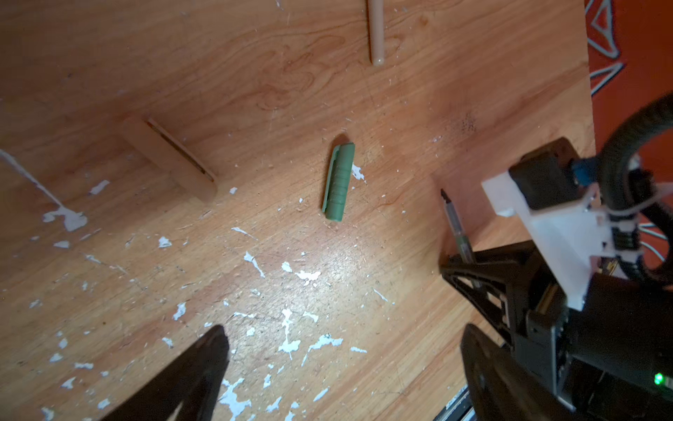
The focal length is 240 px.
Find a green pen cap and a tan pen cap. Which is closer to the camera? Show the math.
Green pen cap: pixel (339, 182), depth ≈ 18.1 cm
Tan pen cap: pixel (171, 160), depth ≈ 14.2 cm
Depths: 14.2 < 18.1
Answer: tan pen cap
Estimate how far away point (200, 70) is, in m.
0.144
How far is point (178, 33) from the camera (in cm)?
13.8
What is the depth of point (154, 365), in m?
0.152
